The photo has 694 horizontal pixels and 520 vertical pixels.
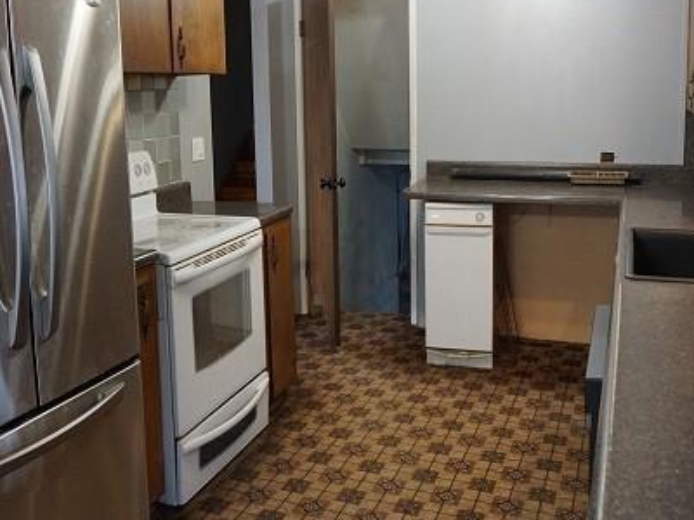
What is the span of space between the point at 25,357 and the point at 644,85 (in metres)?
3.34

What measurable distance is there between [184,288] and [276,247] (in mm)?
849

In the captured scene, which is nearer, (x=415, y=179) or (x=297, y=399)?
(x=297, y=399)

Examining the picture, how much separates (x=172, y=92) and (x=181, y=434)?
1.72m

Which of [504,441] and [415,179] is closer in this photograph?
[504,441]

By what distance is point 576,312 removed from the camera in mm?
4402

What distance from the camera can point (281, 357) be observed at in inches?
137

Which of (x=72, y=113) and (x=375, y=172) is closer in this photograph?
(x=72, y=113)

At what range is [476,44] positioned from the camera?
426 cm

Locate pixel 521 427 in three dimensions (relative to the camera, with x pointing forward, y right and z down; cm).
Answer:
(337, 72, 69)

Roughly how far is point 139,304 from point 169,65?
1.08m

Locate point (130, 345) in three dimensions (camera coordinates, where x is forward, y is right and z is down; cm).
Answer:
(219, -59, 23)

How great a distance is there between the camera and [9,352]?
68.4 inches

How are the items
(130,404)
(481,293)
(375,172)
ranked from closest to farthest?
1. (130,404)
2. (481,293)
3. (375,172)

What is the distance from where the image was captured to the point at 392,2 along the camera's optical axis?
4851 mm

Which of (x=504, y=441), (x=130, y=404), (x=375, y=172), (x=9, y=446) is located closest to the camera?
(x=9, y=446)

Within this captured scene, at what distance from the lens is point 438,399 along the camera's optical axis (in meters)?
3.70

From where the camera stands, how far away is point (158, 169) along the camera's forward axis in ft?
11.8

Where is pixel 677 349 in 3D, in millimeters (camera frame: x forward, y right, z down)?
(1612, 654, 175)

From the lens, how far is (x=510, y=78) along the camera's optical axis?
13.9ft

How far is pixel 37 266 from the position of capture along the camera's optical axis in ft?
5.87

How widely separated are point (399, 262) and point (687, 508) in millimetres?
4588

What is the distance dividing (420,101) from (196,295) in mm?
2239
